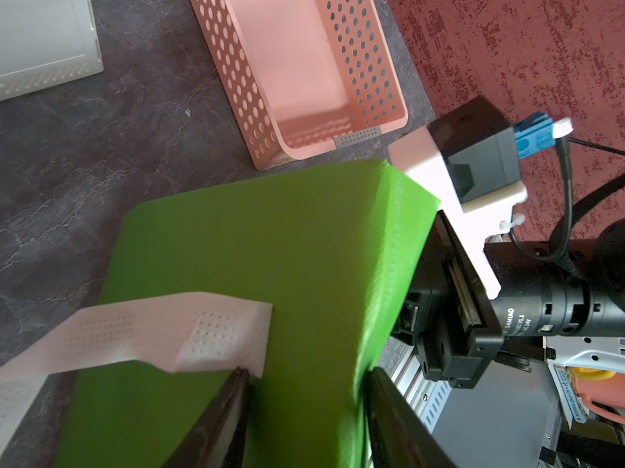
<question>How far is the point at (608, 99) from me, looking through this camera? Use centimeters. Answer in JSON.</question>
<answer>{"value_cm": 43.0}</answer>
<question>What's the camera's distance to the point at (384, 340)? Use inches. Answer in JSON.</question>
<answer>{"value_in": 3.3}</answer>
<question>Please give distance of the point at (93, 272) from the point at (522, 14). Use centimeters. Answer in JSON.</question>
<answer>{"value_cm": 68.8}</answer>
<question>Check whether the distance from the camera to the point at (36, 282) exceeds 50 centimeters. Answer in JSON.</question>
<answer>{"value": false}</answer>
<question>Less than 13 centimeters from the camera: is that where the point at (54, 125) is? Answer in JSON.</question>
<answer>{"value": false}</answer>
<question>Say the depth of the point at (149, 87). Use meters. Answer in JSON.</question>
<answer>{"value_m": 0.260}</answer>
